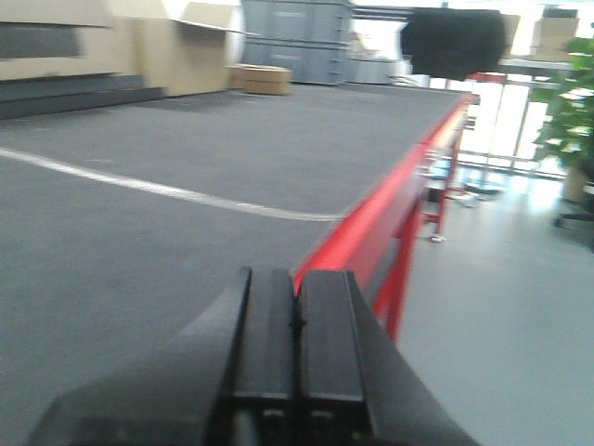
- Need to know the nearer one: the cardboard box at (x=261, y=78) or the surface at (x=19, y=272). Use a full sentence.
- Comparing the cardboard box at (x=261, y=78) with the surface at (x=19, y=272), the nearer to the camera is the surface at (x=19, y=272).
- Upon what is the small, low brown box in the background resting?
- The small brown box is resting on the dark grey tabletop.
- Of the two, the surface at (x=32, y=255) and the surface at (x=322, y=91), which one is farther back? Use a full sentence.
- Between the surface at (x=322, y=91) and the surface at (x=32, y=255), the one that lies farther from the camera is the surface at (x=322, y=91).
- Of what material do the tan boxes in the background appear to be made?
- The tan boxes appear to be made of cardboard.
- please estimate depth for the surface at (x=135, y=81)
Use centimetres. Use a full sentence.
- The surface at (x=135, y=81) sits 150cm from the camera.
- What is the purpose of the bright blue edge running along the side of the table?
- The edge of the table is red rather than blue, and its purpose is not evident from the photo.
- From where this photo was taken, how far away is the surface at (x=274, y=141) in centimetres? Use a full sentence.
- Looking through the camera, the surface at (x=274, y=141) is about 101cm away.
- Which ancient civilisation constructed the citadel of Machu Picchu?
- The Inca civilisation
